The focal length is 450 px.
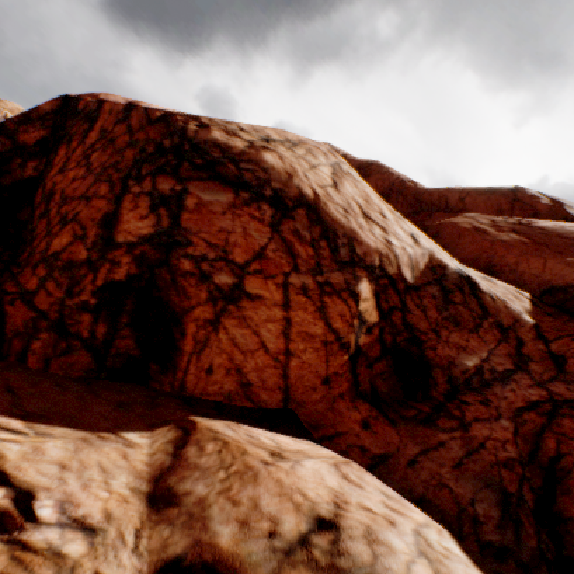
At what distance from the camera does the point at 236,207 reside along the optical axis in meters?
8.80

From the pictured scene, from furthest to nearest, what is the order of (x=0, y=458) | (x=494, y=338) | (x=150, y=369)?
(x=494, y=338) → (x=150, y=369) → (x=0, y=458)

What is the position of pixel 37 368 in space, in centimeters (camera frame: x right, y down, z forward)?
(-429, 142, 768)

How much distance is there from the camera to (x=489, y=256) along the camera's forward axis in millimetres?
15489

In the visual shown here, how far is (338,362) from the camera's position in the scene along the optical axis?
28.4 ft

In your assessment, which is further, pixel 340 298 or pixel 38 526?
pixel 340 298

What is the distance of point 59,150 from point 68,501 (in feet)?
27.0

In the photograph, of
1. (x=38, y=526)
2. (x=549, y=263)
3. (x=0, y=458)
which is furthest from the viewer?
(x=549, y=263)

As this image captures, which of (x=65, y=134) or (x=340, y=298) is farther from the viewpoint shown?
(x=65, y=134)

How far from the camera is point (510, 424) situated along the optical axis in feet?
29.8

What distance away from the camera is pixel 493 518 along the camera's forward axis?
7.91 meters

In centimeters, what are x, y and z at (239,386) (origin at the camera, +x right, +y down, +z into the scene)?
(-89, 187, 824)

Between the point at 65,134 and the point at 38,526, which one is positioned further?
the point at 65,134

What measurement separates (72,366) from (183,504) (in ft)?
12.3

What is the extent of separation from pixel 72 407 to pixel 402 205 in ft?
63.0

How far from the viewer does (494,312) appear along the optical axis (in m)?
10.5

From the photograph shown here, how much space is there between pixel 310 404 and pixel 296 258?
9.35ft

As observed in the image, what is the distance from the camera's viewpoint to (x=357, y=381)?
9008 mm

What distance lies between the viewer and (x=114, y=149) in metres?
9.12

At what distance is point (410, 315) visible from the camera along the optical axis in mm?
9810

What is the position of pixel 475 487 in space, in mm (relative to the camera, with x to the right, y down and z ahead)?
(3573, 3824, 8194)

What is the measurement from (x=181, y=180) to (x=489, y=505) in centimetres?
845

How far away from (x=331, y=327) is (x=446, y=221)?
38.6 feet
